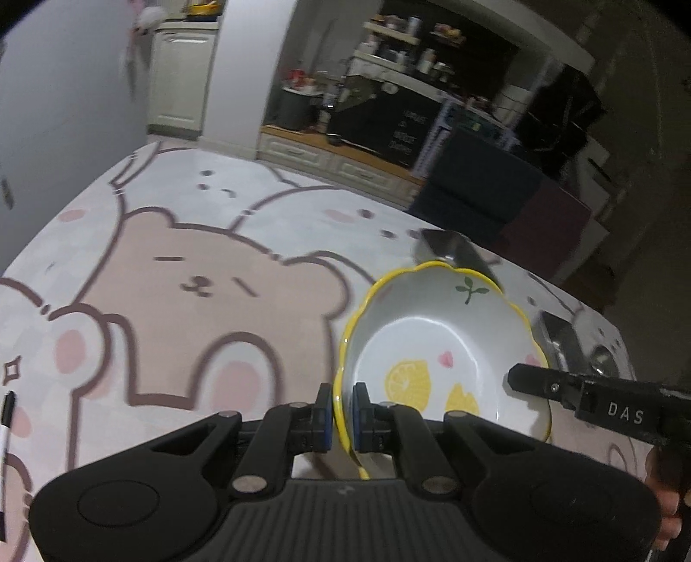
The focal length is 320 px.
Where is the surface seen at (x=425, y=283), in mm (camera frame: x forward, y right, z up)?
(186, 48, 19)

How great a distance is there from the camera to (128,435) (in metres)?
0.219

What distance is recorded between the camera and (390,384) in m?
0.175

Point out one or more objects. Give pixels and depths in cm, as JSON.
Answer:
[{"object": "table", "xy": [173, 268], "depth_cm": 33.7}]

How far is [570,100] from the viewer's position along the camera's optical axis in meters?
1.228

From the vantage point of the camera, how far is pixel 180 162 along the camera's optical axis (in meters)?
0.467

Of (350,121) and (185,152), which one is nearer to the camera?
(185,152)

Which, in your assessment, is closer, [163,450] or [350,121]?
[163,450]

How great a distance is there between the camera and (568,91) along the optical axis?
1190 mm

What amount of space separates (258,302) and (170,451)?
0.941ft

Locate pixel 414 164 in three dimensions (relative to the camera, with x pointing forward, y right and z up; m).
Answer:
(1.927, 0.461, 1.002)

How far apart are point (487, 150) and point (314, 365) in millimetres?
1035

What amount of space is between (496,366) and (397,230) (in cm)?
37.4

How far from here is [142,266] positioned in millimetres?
324

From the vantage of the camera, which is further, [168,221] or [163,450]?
[168,221]

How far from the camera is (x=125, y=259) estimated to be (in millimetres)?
320

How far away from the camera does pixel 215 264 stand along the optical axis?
0.361 meters

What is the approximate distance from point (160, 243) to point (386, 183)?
191.7 centimetres
